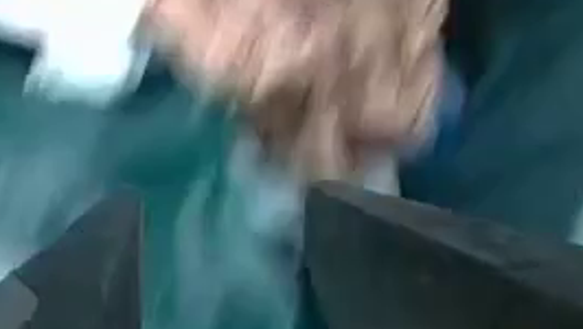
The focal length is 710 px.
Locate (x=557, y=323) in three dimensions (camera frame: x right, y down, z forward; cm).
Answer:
(1.9, 1.1, 5.8)

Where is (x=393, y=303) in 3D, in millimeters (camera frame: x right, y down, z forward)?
(10, 15, 82)

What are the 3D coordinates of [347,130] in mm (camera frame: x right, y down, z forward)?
(16, -11, 225)

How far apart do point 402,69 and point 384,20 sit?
16 millimetres

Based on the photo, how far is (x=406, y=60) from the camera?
8.82 inches

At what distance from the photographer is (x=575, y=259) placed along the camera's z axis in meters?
0.067

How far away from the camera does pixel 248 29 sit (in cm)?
21.9

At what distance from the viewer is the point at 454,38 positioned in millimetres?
231

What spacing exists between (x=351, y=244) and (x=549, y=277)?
3.3 centimetres

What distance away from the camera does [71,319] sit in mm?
63

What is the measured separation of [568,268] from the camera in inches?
2.51

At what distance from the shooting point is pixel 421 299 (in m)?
0.076

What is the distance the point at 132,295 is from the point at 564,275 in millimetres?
48

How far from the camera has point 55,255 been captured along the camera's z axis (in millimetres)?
76

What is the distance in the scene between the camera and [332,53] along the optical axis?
0.724 feet
